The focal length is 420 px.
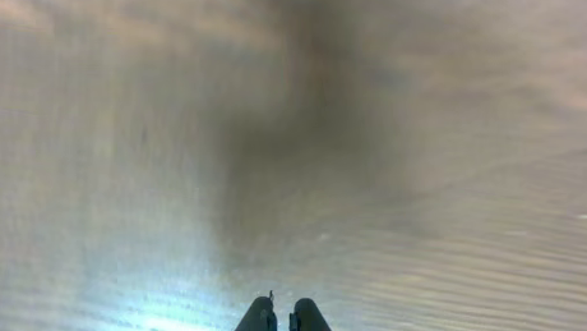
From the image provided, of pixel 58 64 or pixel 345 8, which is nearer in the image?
pixel 58 64

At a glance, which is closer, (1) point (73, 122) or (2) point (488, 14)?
(1) point (73, 122)

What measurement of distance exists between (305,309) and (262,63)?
0.155m

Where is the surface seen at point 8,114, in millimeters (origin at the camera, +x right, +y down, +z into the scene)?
(-139, -25, 197)

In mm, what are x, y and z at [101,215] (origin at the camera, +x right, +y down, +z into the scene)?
(-92, 24, 194)

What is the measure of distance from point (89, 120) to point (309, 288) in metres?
0.135

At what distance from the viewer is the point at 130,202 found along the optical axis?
197 millimetres

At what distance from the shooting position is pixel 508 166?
0.221 meters

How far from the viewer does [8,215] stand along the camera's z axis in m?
0.190

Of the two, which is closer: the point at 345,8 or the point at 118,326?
the point at 118,326

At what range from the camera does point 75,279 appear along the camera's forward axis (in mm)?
189

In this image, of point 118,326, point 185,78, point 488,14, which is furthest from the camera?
point 488,14

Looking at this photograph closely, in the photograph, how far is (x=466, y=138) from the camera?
0.723 ft

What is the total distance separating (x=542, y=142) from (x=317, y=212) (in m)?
0.129

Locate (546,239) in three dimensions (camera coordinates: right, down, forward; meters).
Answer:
(0.132, 0.039, 0.217)

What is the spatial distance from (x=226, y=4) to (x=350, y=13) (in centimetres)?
6.6

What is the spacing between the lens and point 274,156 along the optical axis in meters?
0.208

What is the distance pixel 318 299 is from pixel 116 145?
0.123 metres

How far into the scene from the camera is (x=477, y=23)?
231 millimetres

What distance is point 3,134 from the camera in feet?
0.640

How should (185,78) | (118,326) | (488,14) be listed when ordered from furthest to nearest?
(488,14), (185,78), (118,326)

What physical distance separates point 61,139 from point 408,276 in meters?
0.183

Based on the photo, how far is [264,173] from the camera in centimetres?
20.6
